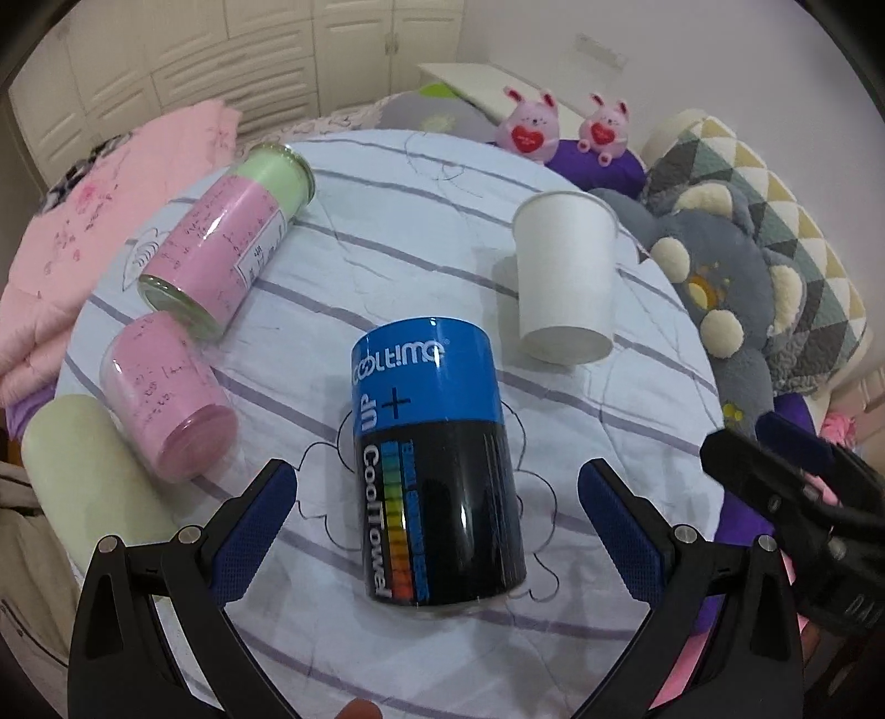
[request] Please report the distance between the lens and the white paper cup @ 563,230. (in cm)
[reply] Close to 16.8 cm.
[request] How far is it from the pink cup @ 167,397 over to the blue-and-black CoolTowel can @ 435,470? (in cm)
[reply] Just about 12.1 cm.
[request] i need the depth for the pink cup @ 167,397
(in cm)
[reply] That's 11.7 cm.
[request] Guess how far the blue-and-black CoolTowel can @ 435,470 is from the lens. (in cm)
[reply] Maybe 10.9 cm.
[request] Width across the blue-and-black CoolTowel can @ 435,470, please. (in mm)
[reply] roughly 57 mm
